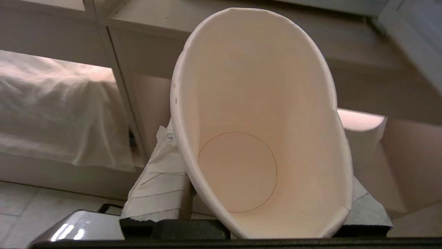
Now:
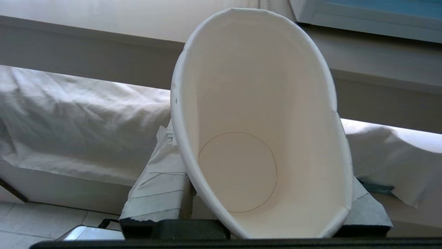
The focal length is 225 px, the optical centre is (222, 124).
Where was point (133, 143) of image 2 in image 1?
[57, 118]
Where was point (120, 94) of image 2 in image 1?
[42, 68]
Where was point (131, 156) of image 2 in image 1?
[58, 131]
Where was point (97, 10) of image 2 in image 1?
out of view
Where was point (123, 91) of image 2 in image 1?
[45, 64]
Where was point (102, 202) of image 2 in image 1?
[46, 177]
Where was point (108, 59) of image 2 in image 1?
out of view
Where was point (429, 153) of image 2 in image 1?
[346, 131]
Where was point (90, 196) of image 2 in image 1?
[31, 171]
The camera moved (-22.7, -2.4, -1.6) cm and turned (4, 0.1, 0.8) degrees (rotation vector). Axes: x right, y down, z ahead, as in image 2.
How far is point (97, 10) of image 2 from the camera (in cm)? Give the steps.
In image 1: out of view, so can't triangulate
Depth ~ 37.6 cm
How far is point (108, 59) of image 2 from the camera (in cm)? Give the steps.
In image 1: out of view, so can't triangulate
Depth ~ 37.4 cm
